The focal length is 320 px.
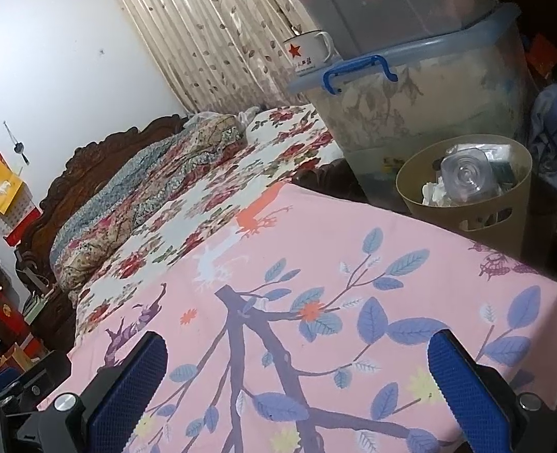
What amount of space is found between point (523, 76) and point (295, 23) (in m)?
1.060

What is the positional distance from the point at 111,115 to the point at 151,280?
2.024m

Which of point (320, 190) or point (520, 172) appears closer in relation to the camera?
point (520, 172)

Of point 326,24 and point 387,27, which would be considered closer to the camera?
point 387,27

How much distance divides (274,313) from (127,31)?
2.880 meters

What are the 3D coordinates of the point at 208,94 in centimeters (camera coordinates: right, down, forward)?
(-52.3, -96.9, 217.6)

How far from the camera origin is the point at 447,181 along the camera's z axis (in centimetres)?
33.9

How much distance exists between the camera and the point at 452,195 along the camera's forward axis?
0.335 meters

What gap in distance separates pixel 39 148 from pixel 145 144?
2.998ft

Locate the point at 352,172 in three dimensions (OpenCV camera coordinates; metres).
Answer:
(0.203, -0.150, 0.859)

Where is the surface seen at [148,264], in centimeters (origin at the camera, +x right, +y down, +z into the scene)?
(-43.0, 12.0, 99.0)

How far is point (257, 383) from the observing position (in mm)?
274

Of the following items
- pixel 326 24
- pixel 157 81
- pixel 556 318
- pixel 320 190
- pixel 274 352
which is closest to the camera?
pixel 556 318

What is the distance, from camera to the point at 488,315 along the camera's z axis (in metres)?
0.206

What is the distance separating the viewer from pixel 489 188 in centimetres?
30.8

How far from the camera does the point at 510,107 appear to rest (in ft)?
1.526

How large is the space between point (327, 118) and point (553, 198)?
0.552 metres

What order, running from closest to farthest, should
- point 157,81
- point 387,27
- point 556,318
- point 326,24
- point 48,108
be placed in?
1. point 556,318
2. point 387,27
3. point 326,24
4. point 48,108
5. point 157,81

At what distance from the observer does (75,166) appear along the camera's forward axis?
208.7cm

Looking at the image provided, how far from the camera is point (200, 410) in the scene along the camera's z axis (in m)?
0.276

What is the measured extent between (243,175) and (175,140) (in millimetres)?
1248

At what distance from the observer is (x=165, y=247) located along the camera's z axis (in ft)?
3.425

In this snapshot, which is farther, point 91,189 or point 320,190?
point 91,189
